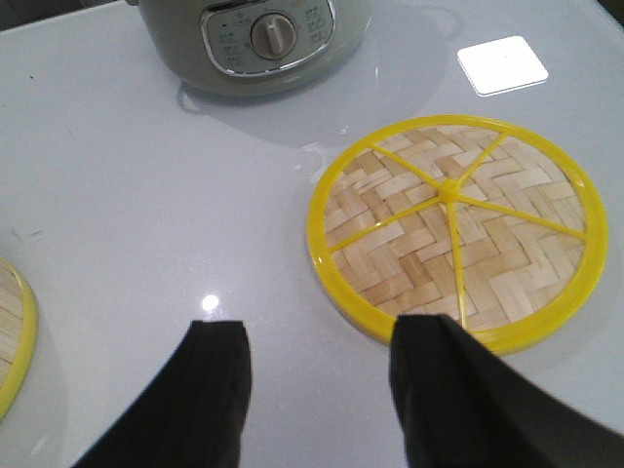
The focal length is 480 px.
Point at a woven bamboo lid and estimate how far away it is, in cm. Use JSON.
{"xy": [462, 216], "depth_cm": 34.9}
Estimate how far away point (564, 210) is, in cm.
35.4
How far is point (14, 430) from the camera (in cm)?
34.9
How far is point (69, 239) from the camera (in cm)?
44.5
